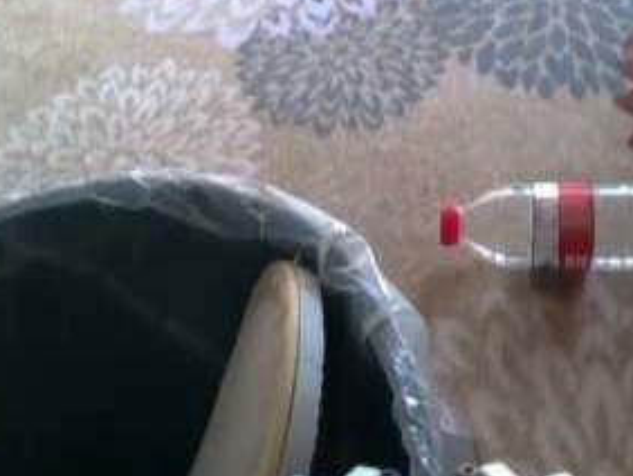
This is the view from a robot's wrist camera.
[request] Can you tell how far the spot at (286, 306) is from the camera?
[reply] Somewhere near 207mm.
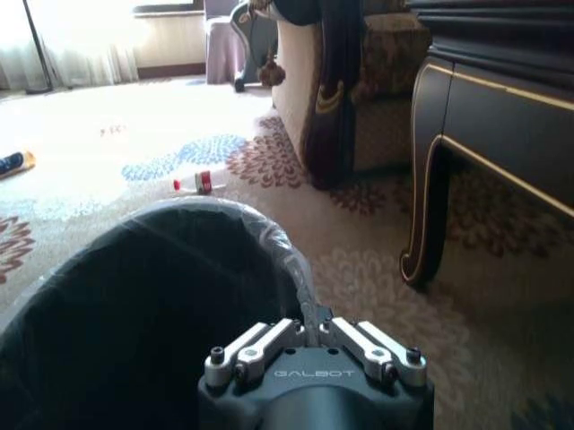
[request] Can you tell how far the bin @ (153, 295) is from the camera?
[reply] Somewhere near 229mm.
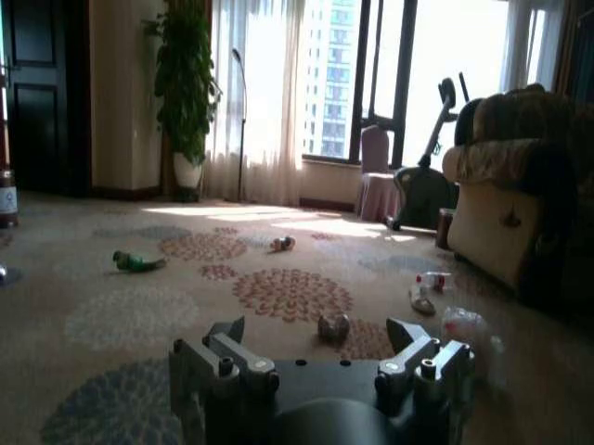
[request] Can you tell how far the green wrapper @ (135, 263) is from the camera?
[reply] Somewhere near 1455mm.
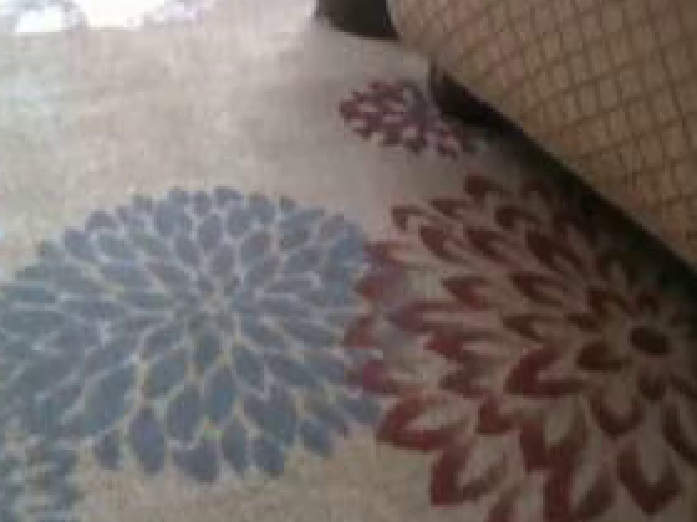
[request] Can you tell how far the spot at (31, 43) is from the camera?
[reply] Somewhere near 1181mm.
